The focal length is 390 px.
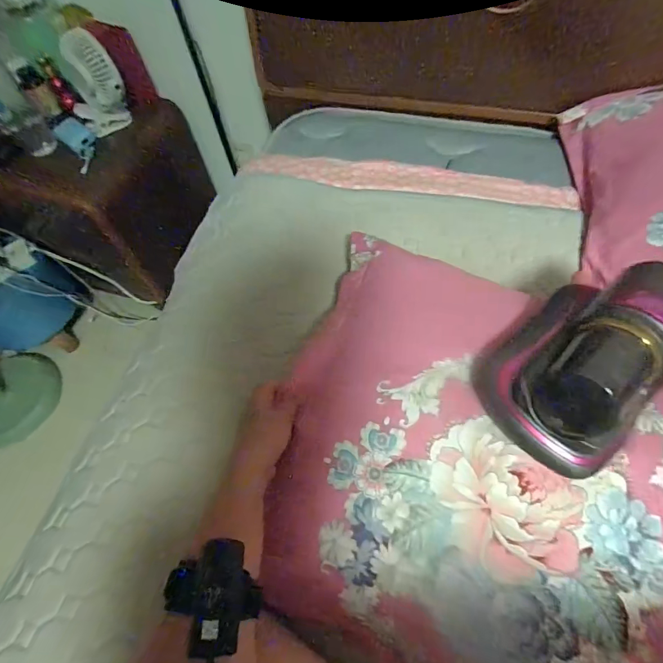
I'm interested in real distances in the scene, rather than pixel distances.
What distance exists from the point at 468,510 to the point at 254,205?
55.5 centimetres

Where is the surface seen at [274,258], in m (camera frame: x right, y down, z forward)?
(-0.103, -0.133, 0.713)

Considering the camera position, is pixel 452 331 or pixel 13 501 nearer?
pixel 452 331

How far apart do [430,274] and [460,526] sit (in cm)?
28.5

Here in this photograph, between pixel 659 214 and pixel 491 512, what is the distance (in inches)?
17.36

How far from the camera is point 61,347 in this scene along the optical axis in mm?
1241

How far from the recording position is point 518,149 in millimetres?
715

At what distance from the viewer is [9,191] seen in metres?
0.987

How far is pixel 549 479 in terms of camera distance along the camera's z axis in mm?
355

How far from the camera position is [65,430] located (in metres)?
1.252

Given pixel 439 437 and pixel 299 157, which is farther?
pixel 299 157

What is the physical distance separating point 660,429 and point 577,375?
99 millimetres

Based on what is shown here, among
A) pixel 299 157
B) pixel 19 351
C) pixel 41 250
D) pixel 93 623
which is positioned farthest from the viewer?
pixel 19 351

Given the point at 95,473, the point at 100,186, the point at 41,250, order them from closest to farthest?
1. the point at 95,473
2. the point at 100,186
3. the point at 41,250

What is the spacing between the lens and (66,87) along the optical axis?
87.3 centimetres

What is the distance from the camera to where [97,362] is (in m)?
1.346

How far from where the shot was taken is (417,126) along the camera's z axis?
0.784m

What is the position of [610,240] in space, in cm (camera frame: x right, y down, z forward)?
(37.9, -12.4, 53.7)

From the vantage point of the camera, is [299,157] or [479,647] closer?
[479,647]

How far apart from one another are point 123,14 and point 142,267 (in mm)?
718

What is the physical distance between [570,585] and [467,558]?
8.5cm

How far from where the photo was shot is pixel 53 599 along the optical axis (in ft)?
1.410

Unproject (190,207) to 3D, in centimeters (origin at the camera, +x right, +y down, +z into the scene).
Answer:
(-42.7, -37.4, 119.6)
